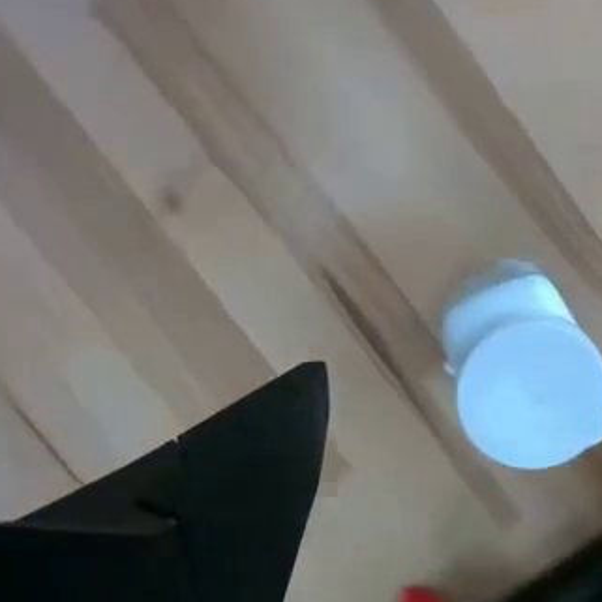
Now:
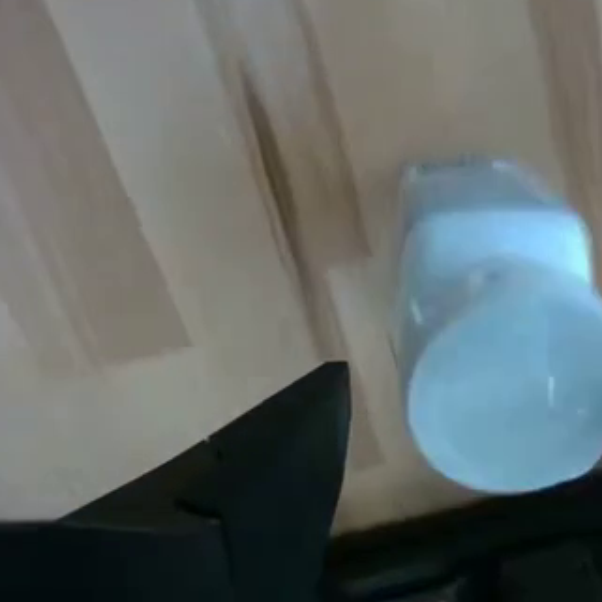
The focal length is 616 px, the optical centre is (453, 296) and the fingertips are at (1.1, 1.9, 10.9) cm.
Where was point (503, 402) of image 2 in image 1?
[521, 401]
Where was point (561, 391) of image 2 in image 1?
[559, 389]
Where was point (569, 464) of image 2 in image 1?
[583, 428]
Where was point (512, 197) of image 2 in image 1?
[500, 277]
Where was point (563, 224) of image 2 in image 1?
[534, 281]
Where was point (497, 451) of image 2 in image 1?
[530, 434]
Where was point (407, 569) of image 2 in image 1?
[574, 596]
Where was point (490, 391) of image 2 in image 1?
[510, 396]
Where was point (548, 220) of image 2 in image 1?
[523, 282]
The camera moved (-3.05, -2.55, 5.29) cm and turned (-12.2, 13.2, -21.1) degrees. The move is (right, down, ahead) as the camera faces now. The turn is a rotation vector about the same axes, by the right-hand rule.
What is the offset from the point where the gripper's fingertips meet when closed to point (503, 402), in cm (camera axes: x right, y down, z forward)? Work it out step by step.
Same point in image 1: (521, 401)
Lens distortion: small
With the camera's turn undone = (521, 401) rotated by (12.2, -13.2, 21.1) degrees = (363, 263)
Disparity in x = 363 - 503 = -140 px
Pixels from centre = 363 - 453 = -90 px
Depth = (focal length * move right - pixels from centre * move ahead) / disparity = (616 * (-3.05) - (-90) * 5.29) / (-140) = (-1878.8 - (-476.1)) / (-140) = -1402.7 / (-140) = 10.0 cm
Right of the camera = (x - centre x) * depth / focal length = (503 - 453) * 10.0 / 616 = 0.8 cm
Down from the camera = (y - centre y) * depth / focal length = (402 - 296) * 10.0 / 616 = 1.7 cm
Offset = (right, down, depth) - fingertips = (0.8, 1.7, 10.0) - (1.1, 1.9, 10.9) = (-0.3, -0.2, -0.9) cm
Would closing now pinch that exact spot? yes
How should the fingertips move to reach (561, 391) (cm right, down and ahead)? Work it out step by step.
Same point in image 1: (559, 389)
Lens distortion: small
With the camera's turn undone = (559, 389) rotated by (12.2, -13.2, 21.1) degrees = (402, 265)
Disparity in x = 402 - 561 = -159 px
Pixels from centre = 402 - 453 = -51 px
Depth = (focal length * move right - pixels from centre * move ahead) / disparity = (616 * (-3.05) - (-51) * 5.29) / (-159) = (-1878.8 - (-269.79)) / (-159) = -1609.01 / (-159) = 10.1 cm
Right of the camera = (x - centre x) * depth / focal length = (561 - 453) * 10.1 / 616 = 1.8 cm
Down from the camera = (y - centre y) * depth / focal length = (391 - 296) * 10.1 / 616 = 1.6 cm
Offset = (right, down, depth) - fingertips = (1.8, 1.6, 10.1) - (1.1, 1.9, 10.9) = (0.7, -0.3, -0.8) cm
Would closing now pinch that exact spot? yes
